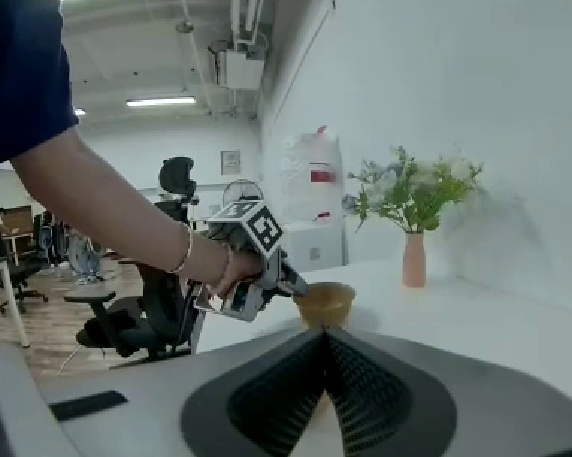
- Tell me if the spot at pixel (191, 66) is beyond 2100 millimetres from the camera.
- Yes
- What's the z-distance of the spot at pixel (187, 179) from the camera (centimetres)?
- The depth is 111.8 centimetres.
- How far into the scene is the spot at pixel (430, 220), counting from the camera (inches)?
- I'd say 17.4 inches.
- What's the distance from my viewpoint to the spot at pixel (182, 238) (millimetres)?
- Close to 268 millimetres.
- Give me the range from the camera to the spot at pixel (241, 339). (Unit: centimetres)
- The camera is 36.5 centimetres from the spot at pixel (241, 339).
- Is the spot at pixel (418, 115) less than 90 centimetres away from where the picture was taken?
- Yes
